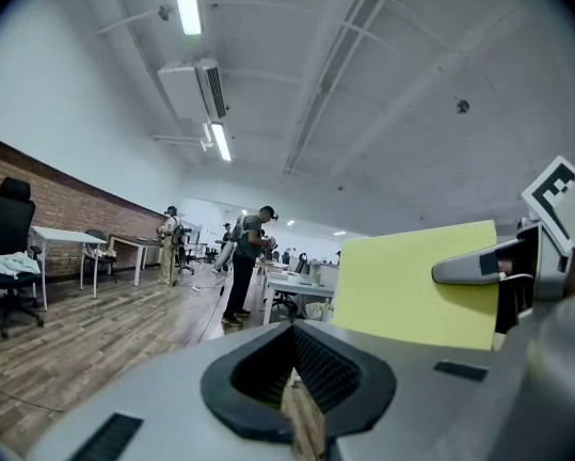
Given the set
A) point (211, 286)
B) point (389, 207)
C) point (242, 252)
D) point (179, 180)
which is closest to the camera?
point (242, 252)

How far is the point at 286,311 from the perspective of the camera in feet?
8.868

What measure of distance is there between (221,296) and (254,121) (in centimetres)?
344.0

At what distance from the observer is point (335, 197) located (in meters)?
4.627

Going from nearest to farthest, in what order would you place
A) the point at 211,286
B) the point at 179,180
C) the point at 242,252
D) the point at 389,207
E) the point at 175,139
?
the point at 242,252, the point at 175,139, the point at 211,286, the point at 179,180, the point at 389,207

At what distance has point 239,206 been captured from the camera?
4399 mm

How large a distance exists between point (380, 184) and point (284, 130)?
3.103 metres

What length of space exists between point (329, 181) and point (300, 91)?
292.3 cm

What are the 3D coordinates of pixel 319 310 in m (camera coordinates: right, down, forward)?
(0.280, 0.693, 1.295)

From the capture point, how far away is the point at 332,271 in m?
1.957

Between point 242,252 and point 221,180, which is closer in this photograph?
point 242,252

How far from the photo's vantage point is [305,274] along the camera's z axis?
256.5 centimetres

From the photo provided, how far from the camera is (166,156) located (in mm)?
3118

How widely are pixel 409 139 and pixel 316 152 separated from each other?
197.8cm

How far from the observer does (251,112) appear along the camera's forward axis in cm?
255.5

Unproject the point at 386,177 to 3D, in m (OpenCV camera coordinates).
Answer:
(2.646, -1.445, 3.838)

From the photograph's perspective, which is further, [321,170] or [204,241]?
[204,241]

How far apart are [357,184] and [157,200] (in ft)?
17.809

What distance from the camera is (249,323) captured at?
2037mm

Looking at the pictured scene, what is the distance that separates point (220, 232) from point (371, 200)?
199.00 inches

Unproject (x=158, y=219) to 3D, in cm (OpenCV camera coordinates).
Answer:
(-324.4, -32.0, 343.3)

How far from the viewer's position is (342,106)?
7.230 feet
